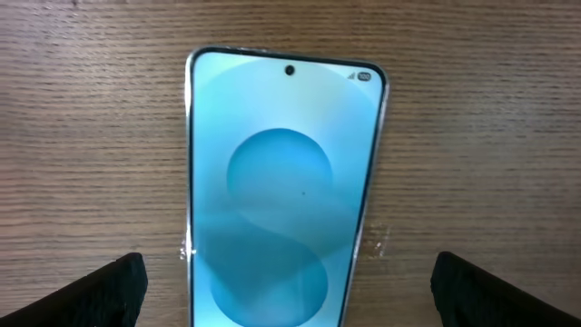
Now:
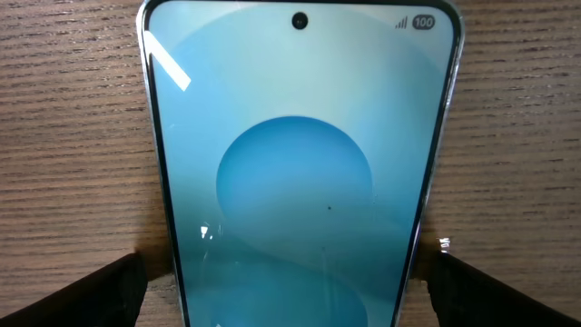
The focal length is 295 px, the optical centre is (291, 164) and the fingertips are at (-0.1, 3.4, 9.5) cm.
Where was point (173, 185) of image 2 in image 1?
[195, 172]
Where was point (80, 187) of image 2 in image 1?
[122, 172]
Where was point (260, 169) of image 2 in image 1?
[258, 164]
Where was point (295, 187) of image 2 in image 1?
[280, 178]
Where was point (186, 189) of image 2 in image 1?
[204, 176]
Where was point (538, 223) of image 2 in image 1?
[448, 215]
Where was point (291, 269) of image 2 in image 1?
[274, 240]
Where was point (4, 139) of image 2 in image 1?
[73, 133]
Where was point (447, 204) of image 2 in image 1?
[385, 198]
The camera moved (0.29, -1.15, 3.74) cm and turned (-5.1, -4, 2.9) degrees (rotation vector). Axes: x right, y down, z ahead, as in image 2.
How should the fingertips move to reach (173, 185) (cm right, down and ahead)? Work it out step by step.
In image 1: (195, 172)
Lens distortion: small
Without the rotation = (195, 172) rotated by (5.1, 4, -2.9) degrees = (217, 150)
Parallax in x = 217 − 173 = 44 px
Pixels from centre = 217 − 291 = -74 px
Depth = (focal length × move right − pixels from centre × move ahead) ÷ parallax = (295 × 0.29 − (-74) × 3.74) ÷ 44 = (85.55 − (-276.76)) ÷ 44 = 362.31 ÷ 44 = 8.2 cm
Right of the camera = (x − centre x) × depth ÷ focal length = (173 − 291) × 8.2 ÷ 295 = -3.3 cm
Down from the camera = (y − centre y) × depth ÷ focal length = (185 − 164) × 8.2 ÷ 295 = 0.6 cm
From the fingertips = (right, down, depth) − fingertips = (-3.3, 0.6, 8.2) − (-0.1, 3.4, 9.5) = (-3.2, -2.8, -1.3) cm
Is that point where the fingertips would close? no
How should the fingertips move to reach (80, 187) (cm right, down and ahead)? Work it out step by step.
In image 1: (122, 172)
Lens distortion: small
Without the rotation = (122, 172) rotated by (5.1, 4, -2.9) degrees = (148, 154)
Parallax in x = 148 − 80 = 68 px
Pixels from centre = 148 − 291 = -143 px
Depth = (focal length × move right − pixels from centre × move ahead) ÷ parallax = (295 × 0.29 − (-143) × 3.74) ÷ 68 = (85.55 − (-534.82)) ÷ 68 = 620.37 ÷ 68 = 9.1 cm
Right of the camera = (x − centre x) × depth ÷ focal length = (80 − 291) × 9.1 ÷ 295 = -6.5 cm
Down from the camera = (y − centre y) × depth ÷ focal length = (187 − 164) × 9.1 ÷ 295 = 0.7 cm
From the fingertips = (right, down, depth) − fingertips = (-6.5, 0.7, 9.1) − (-0.1, 3.4, 9.5) = (-6.4, -2.7, -0.4) cm
Is that point where the fingertips would close? no
